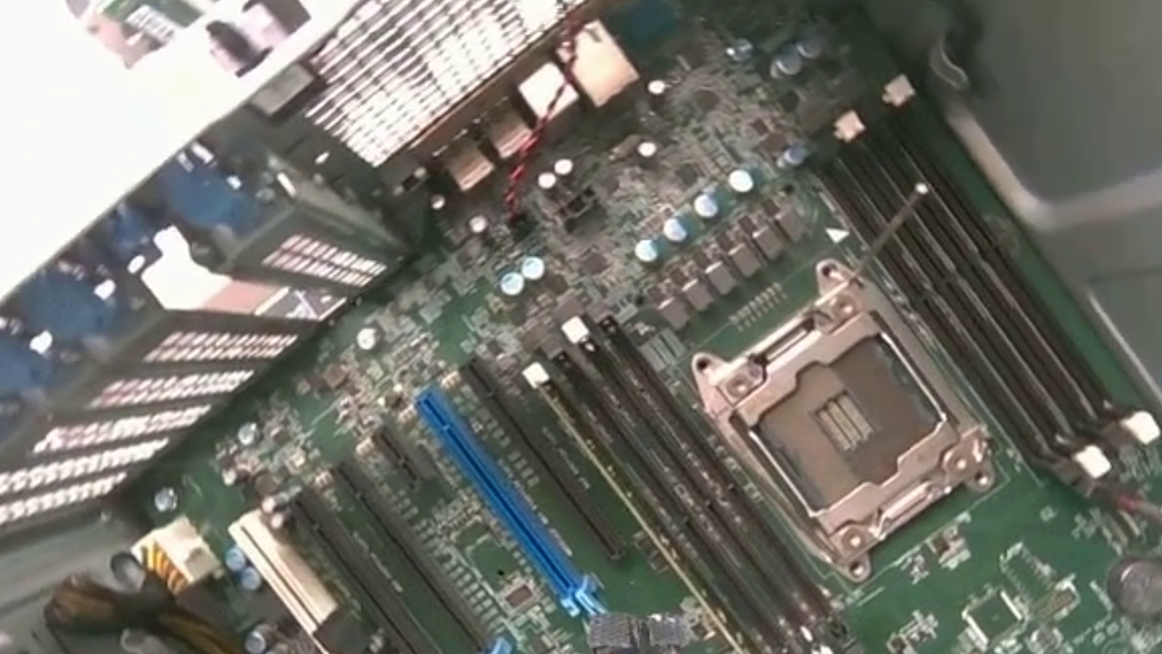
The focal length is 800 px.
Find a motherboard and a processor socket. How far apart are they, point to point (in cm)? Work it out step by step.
Motherboard: pixel (759, 390), depth ≈ 28.6 cm
Processor socket: pixel (840, 410), depth ≈ 28.9 cm
Difference in the image plane ≈ 3.1 cm
Depth difference = 28.9 - 28.6 = 0.3 cm
Total distance = sqrt(difference in the image plane^2 + depth difference^2) = sqrt(3.1^2 + 0.3^2) = 3.1 cm
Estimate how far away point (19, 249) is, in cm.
14.7
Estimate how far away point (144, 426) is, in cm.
25.5
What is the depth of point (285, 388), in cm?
29.9
